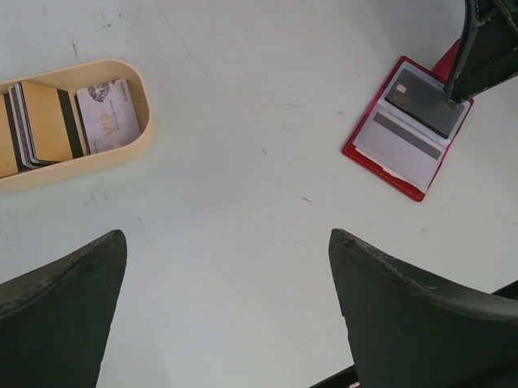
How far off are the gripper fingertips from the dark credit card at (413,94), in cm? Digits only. 36.1
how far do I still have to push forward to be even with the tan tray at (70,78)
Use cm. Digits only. 24.1
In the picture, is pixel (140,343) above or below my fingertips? below
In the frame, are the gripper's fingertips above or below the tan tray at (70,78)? below
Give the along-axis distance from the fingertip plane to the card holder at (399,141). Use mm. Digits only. 212
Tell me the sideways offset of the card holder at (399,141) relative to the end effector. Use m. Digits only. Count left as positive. -0.192
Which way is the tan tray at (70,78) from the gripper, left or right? left
